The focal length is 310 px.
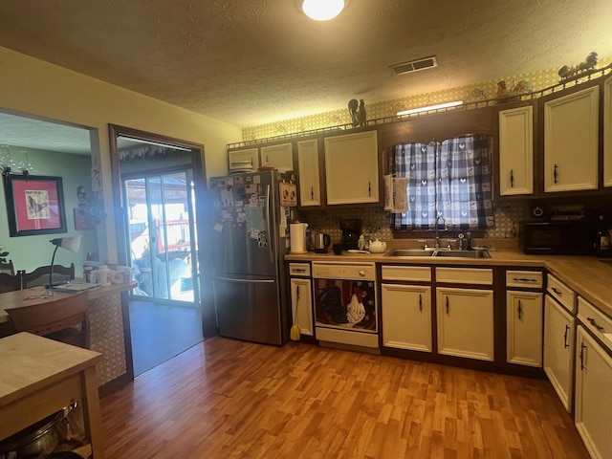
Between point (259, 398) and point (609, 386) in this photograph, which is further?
point (259, 398)

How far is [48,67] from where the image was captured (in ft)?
7.07

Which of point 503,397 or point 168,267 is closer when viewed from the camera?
point 503,397

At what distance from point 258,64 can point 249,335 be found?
100 inches

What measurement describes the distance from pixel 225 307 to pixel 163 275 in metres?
2.02

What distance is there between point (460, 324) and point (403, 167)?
61.4 inches

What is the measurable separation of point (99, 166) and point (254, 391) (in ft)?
6.98

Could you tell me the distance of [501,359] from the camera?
244 cm

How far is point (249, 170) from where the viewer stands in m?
3.43

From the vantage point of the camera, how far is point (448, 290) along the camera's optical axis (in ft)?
8.39

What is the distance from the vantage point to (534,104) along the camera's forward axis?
2.45 metres

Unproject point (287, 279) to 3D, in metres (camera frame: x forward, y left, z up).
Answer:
(3.23, 0.19, -0.52)

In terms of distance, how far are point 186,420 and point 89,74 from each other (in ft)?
8.50

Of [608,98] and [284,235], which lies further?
[284,235]

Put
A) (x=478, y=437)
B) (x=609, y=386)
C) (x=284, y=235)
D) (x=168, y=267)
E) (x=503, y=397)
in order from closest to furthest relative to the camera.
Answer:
1. (x=609, y=386)
2. (x=478, y=437)
3. (x=503, y=397)
4. (x=284, y=235)
5. (x=168, y=267)

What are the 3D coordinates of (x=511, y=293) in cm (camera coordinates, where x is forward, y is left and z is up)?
(236, -154, -48)

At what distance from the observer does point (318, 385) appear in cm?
243

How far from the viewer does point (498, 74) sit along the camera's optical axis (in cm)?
272

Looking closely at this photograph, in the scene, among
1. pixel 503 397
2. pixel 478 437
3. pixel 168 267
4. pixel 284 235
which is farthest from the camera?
pixel 168 267

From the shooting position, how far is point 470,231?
299cm

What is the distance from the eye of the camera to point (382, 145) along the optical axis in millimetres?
3016

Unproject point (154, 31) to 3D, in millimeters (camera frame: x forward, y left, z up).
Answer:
(1853, 897, 1174)

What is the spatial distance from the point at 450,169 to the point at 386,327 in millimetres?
1614
